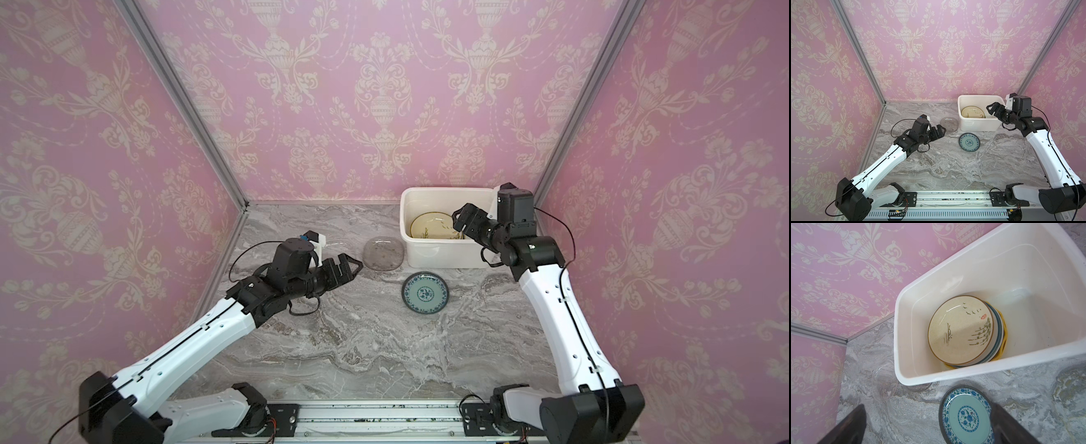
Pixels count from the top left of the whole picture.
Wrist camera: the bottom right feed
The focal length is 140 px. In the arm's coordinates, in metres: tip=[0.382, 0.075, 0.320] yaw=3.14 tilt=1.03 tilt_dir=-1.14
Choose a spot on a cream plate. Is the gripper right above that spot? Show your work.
Cream plate: pixel (960, 329)
Where the gripper would land: (1001, 402)
Error right in the picture ≈ -0.056 m
Error up in the picture ≈ 0.170 m
Picture right, in the arm's axes = (cos(yaw), sin(yaw)) = (cos(3.14), sin(3.14)) = (-1.000, 0.002)
Picture up, in the arm's axes = (-sin(yaw), cos(yaw)) = (-0.002, -1.000)
Move = error right · picture right + error up · picture up = -0.056 · (-1.000, 0.002) + 0.170 · (-0.002, -1.000) = (0.056, -0.170) m
Goal = tip + move = (0.382, 0.075) + (0.056, -0.170) = (0.438, -0.095) m
Length of the move = √(0.056² + (-0.170)²) = 0.179 m
Lined up (within 0.02 m)? 0.179 ≥ 0.02, so no
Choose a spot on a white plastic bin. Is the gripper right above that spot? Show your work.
White plastic bin: pixel (1062, 349)
Where the gripper would land: (1001, 402)
Error right in the picture ≈ 0.103 m
Error up in the picture ≈ 0.055 m
Picture right, in the arm's axes = (cos(yaw), sin(yaw)) = (cos(3.14), sin(3.14)) = (-1.000, 0.002)
Picture up, in the arm's axes = (-sin(yaw), cos(yaw)) = (-0.002, -1.000)
Move = error right · picture right + error up · picture up = 0.103 · (-1.000, 0.002) + 0.055 · (-0.002, -1.000) = (-0.103, -0.055) m
Goal = tip + move = (0.382, 0.075) + (-0.103, -0.055) = (0.279, 0.020) m
Length of the move = √((-0.103)² + (-0.055)²) = 0.117 m
Lined up (within 0.02 m)? 0.117 ≥ 0.02, so no
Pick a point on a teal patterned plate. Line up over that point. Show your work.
Teal patterned plate: pixel (965, 422)
Where the gripper would land: (1001, 402)
Error right in the picture ≈ -0.091 m
Error up in the picture ≈ -0.042 m
Picture right, in the arm's axes = (cos(yaw), sin(yaw)) = (cos(3.14), sin(3.14)) = (-1.000, 0.002)
Picture up, in the arm's axes = (-sin(yaw), cos(yaw)) = (-0.002, -1.000)
Move = error right · picture right + error up · picture up = -0.091 · (-1.000, 0.002) + (-0.042) · (-0.002, -1.000) = (0.091, 0.042) m
Goal = tip + move = (0.382, 0.075) + (0.091, 0.042) = (0.473, 0.117) m
Length of the move = √(0.091² + 0.042²) = 0.100 m
Lined up before the move (within 0.02 m)? 0.100 ≥ 0.02, so no
